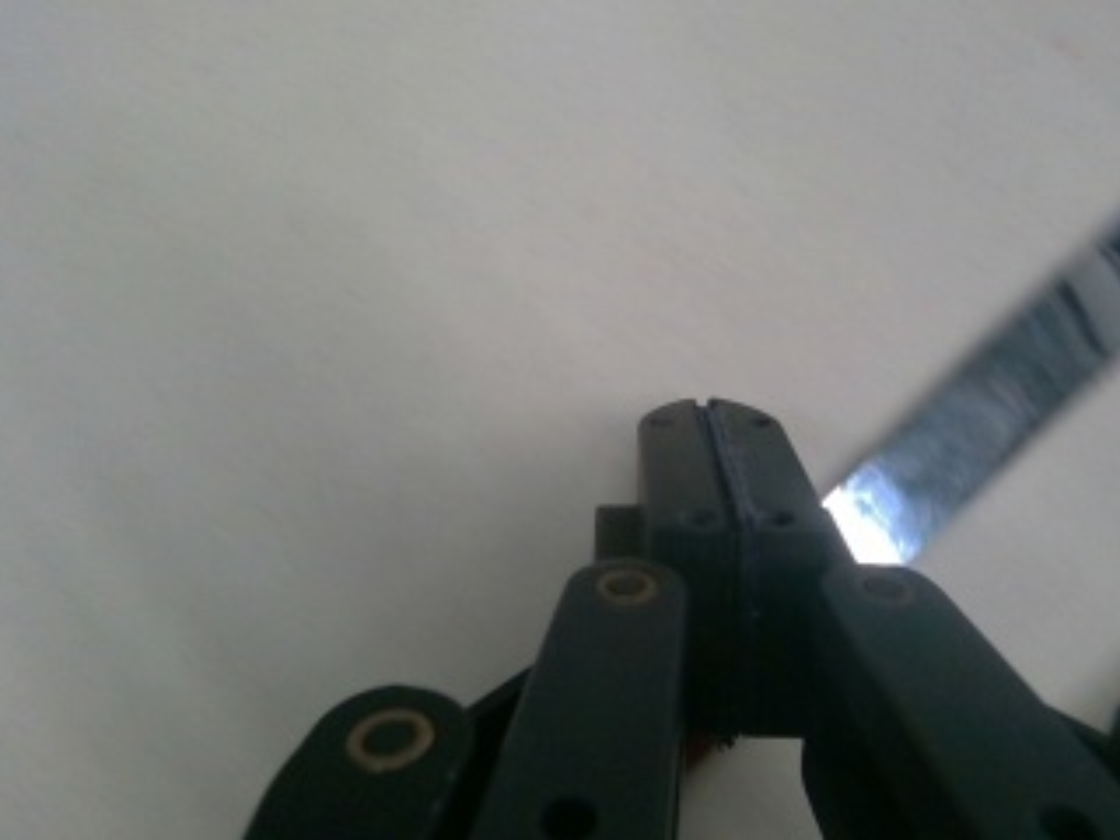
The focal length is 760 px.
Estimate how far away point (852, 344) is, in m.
0.116
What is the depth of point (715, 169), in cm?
12.1
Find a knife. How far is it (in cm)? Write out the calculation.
Location: (1083, 320)
Opposite edges: (1023, 308), (1094, 381)
Span in pixels = √((1094 − 1023)² + (381 − 308)²) = 102 px
True span ≈ 1.5 cm
Distance from the camera = focal length × true span ÷ span in pixels = 760 × 1.5 ÷ 102 = 11.2 cm
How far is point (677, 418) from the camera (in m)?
0.111
